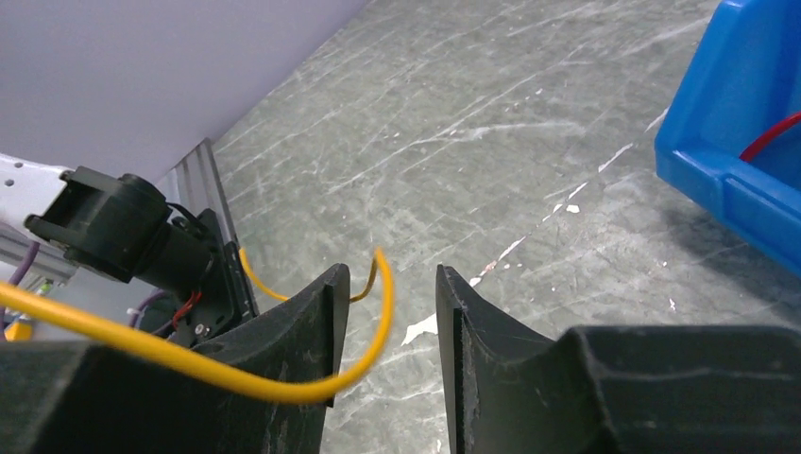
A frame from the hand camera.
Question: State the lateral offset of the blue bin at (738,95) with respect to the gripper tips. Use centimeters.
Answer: 16.8 centimeters right, more or less.

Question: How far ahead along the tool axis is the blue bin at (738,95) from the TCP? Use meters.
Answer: 0.096 meters.

